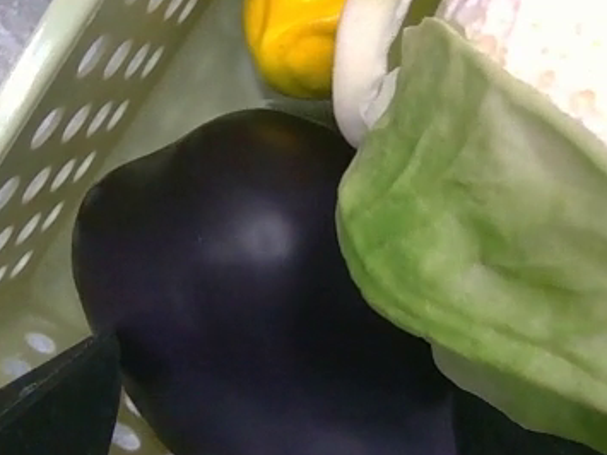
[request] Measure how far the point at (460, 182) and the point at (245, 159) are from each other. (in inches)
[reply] 2.3 inches
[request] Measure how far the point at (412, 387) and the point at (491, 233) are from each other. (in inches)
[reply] 2.3 inches
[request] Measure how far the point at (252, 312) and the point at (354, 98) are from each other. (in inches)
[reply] 1.7 inches
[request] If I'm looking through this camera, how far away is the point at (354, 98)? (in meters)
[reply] 0.128 meters
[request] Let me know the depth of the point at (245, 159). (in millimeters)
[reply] 140 millimeters
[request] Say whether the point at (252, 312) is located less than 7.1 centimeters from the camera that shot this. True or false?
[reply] false
